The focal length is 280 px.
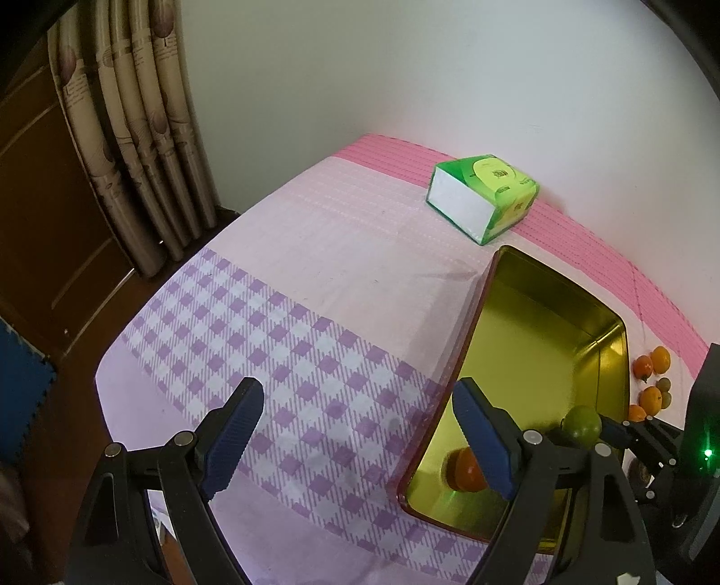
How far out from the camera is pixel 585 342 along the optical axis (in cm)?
22.9

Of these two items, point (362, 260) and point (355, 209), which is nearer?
point (362, 260)

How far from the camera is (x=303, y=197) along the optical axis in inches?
12.87

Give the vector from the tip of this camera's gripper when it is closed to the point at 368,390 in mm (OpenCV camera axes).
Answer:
(8, 27, 68)

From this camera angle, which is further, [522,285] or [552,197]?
[552,197]

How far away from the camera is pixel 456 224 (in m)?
0.31

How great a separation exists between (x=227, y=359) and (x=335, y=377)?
0.292ft

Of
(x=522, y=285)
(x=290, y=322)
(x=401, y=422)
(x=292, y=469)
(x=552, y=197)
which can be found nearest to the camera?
(x=292, y=469)

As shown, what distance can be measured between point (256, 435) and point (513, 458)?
0.17 m

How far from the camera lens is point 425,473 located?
16.5cm

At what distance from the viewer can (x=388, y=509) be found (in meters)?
0.15

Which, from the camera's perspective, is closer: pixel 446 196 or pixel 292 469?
pixel 292 469

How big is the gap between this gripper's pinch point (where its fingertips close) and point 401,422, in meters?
0.08

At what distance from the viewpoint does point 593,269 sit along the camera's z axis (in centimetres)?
30.2

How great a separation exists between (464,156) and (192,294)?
0.47 meters

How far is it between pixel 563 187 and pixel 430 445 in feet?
1.50

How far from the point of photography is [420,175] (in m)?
0.38

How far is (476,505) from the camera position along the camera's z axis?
0.15 metres

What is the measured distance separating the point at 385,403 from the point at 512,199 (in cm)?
25.8

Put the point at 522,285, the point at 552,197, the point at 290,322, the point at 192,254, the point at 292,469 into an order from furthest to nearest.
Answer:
the point at 192,254 > the point at 552,197 > the point at 522,285 > the point at 290,322 > the point at 292,469

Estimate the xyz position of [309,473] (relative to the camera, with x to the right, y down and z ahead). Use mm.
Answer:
(-33, 113, 162)

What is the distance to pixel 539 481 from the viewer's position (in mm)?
51

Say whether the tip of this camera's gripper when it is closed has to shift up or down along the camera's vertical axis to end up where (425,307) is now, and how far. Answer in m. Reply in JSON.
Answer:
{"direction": "up", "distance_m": 0.034}

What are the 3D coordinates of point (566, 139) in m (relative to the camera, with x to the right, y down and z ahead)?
(0.328, -0.263, 0.285)

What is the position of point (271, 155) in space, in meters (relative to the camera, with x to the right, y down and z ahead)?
(-0.237, -0.408, 0.650)

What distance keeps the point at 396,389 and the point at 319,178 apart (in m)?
0.29

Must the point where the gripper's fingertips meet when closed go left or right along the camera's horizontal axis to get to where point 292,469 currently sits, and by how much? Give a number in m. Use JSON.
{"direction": "left", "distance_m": 0.045}
